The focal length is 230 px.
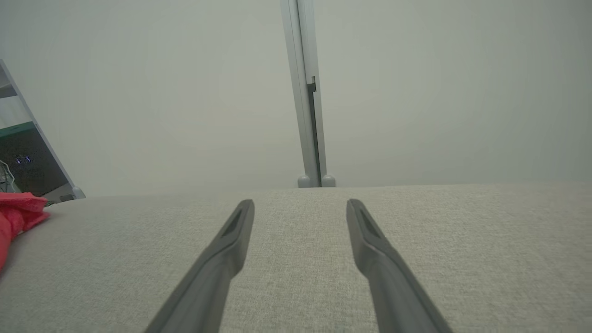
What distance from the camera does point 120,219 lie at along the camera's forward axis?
1.070 ft

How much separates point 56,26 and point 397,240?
101.8 centimetres

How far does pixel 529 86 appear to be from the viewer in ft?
1.52

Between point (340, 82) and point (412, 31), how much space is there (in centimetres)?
17.3

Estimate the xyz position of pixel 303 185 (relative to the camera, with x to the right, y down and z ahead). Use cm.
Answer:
(2.3, 0.3, 69.2)

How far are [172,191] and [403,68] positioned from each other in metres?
0.81

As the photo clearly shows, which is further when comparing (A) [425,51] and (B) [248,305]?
(A) [425,51]

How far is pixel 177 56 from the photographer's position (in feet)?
1.95

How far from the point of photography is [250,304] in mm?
166

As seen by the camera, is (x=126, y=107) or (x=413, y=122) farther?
(x=126, y=107)

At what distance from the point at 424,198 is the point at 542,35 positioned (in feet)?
1.55

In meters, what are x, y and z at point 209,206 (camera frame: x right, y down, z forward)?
(-0.124, 0.032, 0.328)

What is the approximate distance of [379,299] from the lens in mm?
68

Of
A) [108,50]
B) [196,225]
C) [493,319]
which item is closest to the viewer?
[493,319]

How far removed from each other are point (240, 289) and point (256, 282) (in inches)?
0.52

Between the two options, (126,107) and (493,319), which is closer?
(493,319)

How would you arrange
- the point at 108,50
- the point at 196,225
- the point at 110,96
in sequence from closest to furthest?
the point at 196,225 → the point at 108,50 → the point at 110,96

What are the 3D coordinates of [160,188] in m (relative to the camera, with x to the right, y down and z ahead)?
(-0.493, 0.016, 0.830)

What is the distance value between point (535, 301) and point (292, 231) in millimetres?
191

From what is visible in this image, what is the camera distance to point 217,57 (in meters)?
0.57

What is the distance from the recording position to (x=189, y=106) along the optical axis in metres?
0.65

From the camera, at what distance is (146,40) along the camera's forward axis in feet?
1.93

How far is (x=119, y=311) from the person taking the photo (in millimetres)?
175
